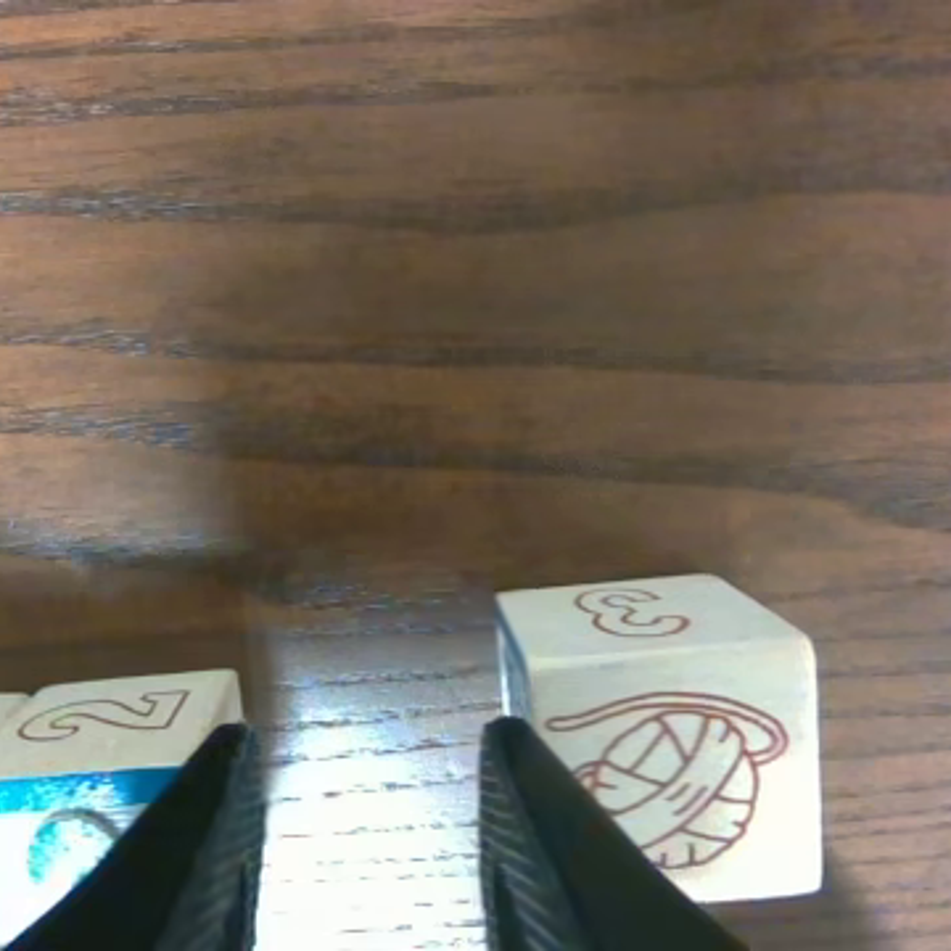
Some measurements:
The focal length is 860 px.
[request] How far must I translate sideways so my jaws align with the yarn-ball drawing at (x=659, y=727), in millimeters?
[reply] Right by 33mm.
